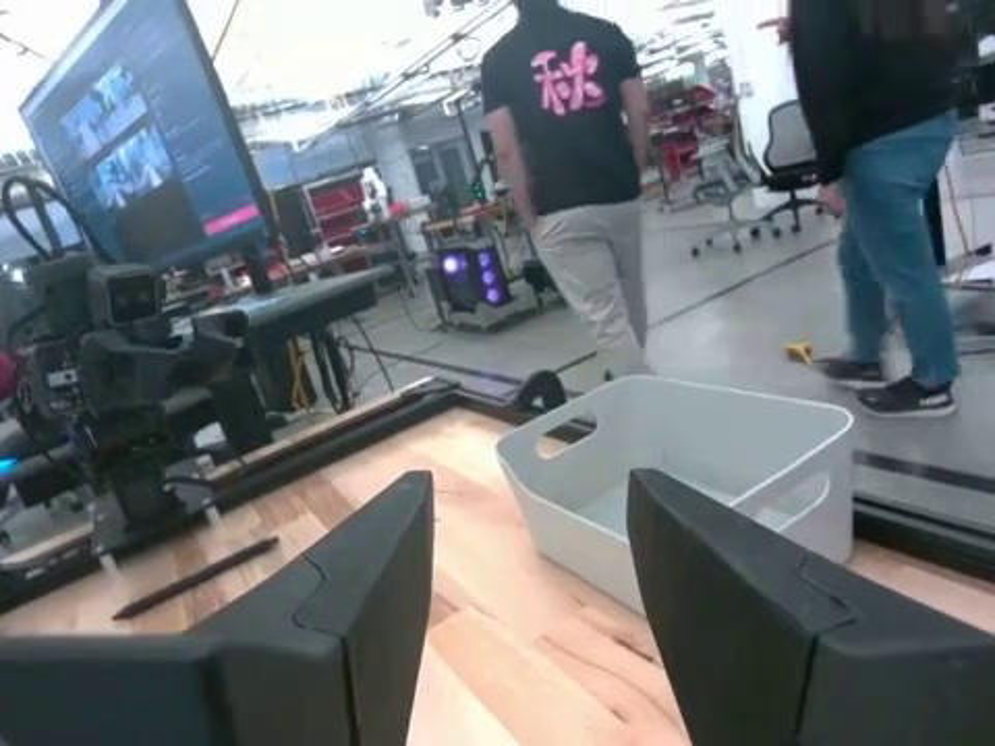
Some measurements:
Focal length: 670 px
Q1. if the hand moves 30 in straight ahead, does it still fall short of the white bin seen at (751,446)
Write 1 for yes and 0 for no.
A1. 0

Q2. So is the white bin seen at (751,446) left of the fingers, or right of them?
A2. right

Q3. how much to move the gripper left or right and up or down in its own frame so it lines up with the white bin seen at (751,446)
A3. 6.7 in to the right / 5.4 in down

